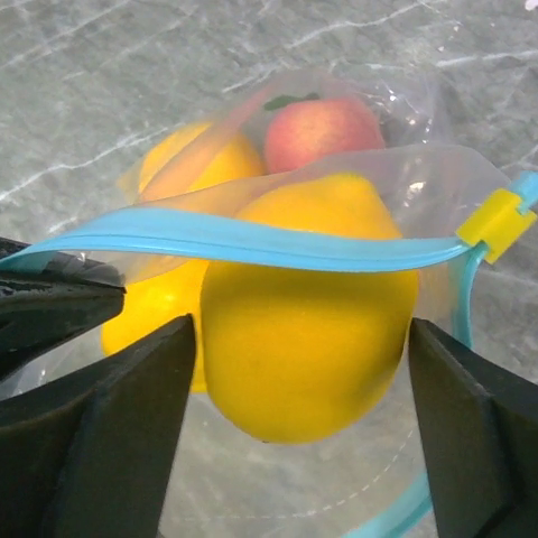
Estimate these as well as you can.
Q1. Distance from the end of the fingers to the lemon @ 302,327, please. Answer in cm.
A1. About 2.5 cm straight-line.

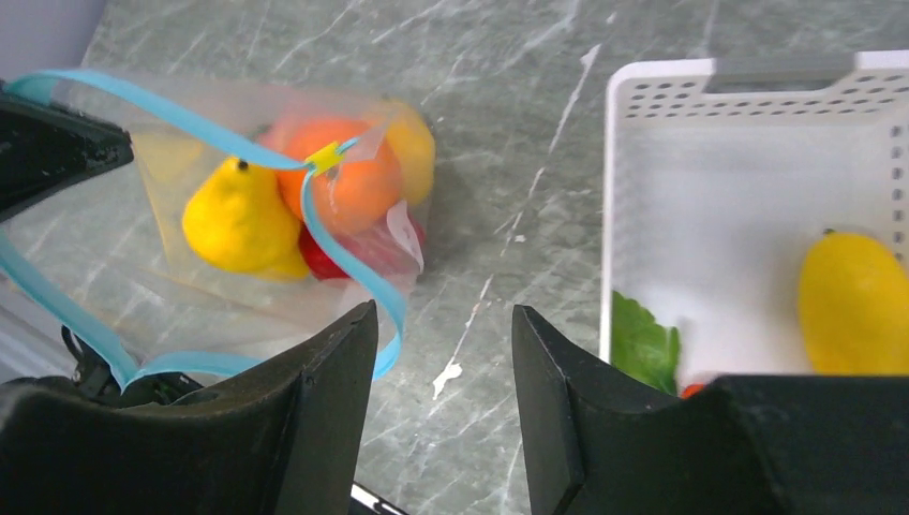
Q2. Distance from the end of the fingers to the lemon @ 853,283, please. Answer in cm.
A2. About 29.9 cm straight-line.

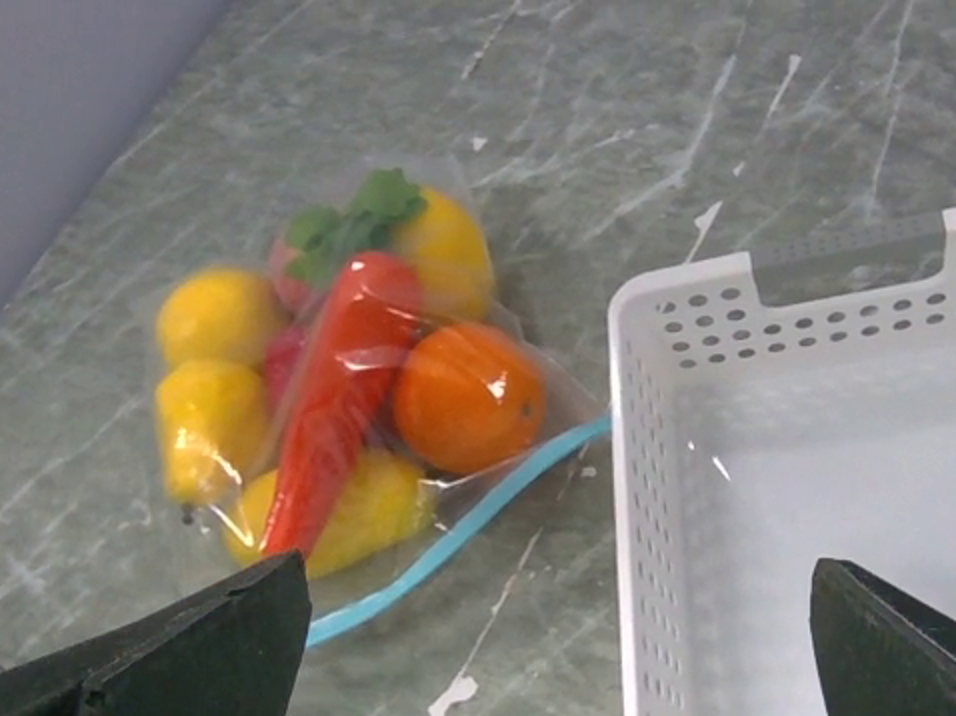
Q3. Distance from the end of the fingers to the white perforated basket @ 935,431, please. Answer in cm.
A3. About 30.6 cm straight-line.

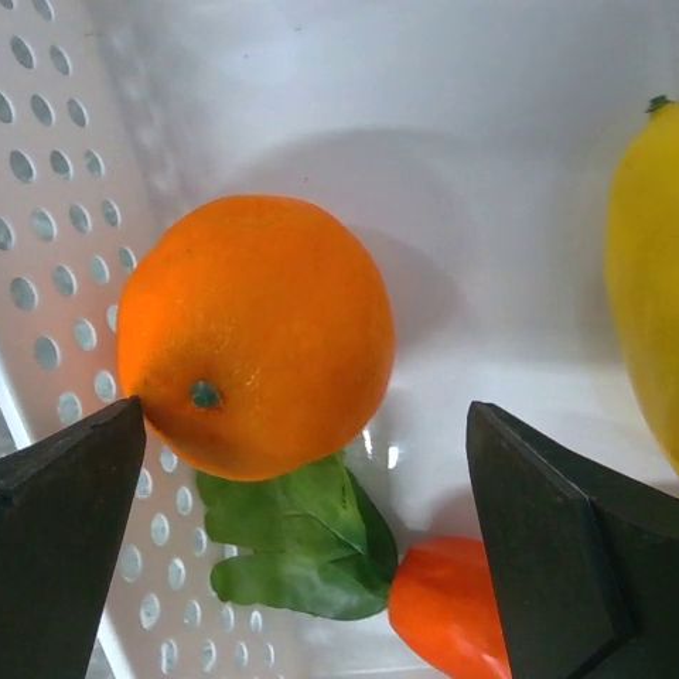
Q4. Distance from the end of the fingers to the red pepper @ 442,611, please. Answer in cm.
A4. About 8.0 cm straight-line.

